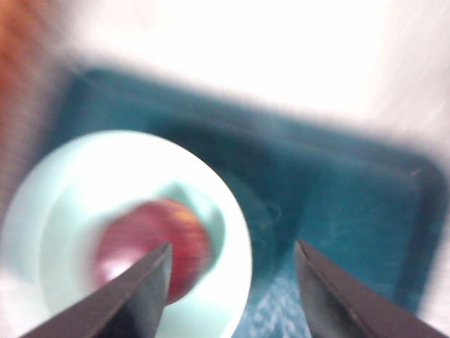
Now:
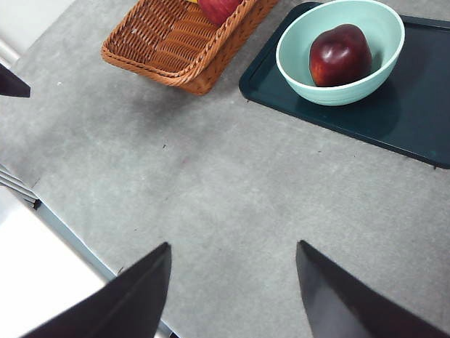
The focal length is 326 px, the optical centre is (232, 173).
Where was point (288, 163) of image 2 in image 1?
out of view
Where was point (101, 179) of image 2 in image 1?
out of view
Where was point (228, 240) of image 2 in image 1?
out of view
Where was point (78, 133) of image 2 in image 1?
out of view
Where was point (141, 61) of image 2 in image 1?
out of view
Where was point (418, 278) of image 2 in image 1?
out of view
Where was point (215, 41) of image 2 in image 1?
out of view
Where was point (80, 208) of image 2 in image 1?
out of view
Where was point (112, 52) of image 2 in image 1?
out of view
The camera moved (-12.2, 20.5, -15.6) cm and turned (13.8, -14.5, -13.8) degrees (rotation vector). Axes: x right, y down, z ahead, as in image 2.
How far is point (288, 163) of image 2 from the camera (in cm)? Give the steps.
Same point in image 1: out of view, so can't triangulate
Estimated depth ~ 34.7 cm
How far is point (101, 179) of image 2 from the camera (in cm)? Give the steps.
Same point in image 1: out of view, so can't triangulate
Estimated depth ~ 43.7 cm
